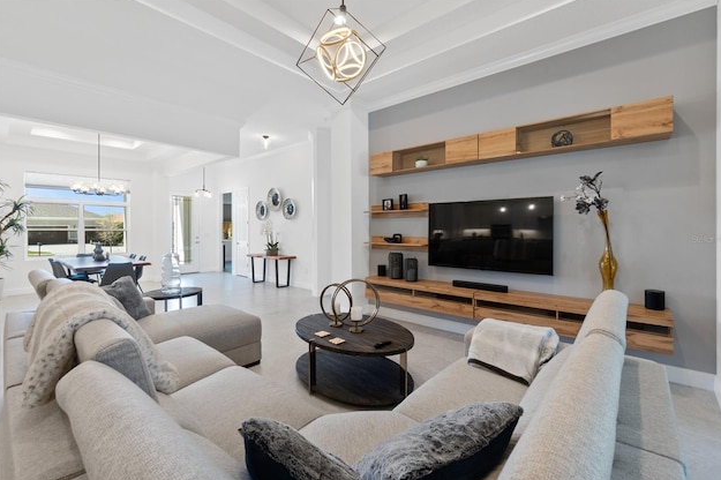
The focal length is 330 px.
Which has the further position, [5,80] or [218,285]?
[218,285]

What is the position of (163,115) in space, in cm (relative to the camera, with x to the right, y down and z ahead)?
(-273, -172, 454)

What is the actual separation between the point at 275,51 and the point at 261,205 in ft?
16.0

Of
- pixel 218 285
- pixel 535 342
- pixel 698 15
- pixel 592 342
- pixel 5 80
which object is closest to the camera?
pixel 592 342

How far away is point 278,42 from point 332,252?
2701mm

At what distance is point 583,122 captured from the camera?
3171 millimetres

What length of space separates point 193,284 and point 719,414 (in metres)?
7.99

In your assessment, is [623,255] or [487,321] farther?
[623,255]

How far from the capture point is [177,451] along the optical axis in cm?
62

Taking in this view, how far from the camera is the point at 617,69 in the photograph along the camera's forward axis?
296cm

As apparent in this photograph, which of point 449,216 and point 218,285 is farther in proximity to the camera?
point 218,285

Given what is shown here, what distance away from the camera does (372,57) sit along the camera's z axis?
379cm

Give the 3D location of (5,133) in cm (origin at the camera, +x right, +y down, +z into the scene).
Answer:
(-604, -181, 560)

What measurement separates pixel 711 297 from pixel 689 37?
6.94 ft

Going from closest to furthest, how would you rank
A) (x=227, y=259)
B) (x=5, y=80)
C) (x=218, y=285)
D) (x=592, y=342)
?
(x=592, y=342), (x=5, y=80), (x=218, y=285), (x=227, y=259)

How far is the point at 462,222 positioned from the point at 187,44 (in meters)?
3.43

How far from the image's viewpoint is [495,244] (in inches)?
140

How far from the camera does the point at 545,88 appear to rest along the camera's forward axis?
335cm

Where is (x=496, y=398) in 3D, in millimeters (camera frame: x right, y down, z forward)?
(670, 780, 1601)

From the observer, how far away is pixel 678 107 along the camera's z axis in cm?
267

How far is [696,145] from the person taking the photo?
261 cm

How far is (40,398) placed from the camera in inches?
44.9

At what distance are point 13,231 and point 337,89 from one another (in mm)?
6701
